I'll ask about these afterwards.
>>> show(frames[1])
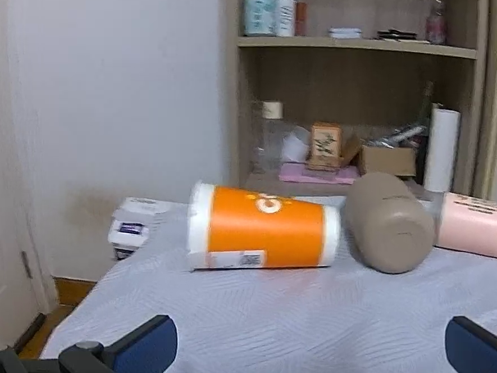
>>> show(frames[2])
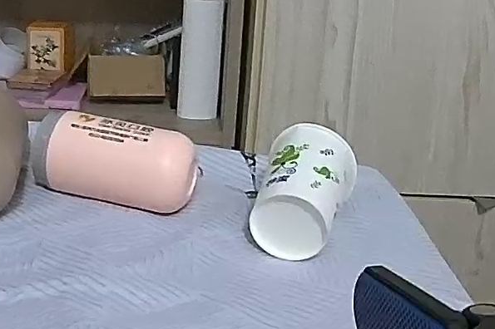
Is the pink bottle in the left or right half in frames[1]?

right

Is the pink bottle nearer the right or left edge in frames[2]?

left

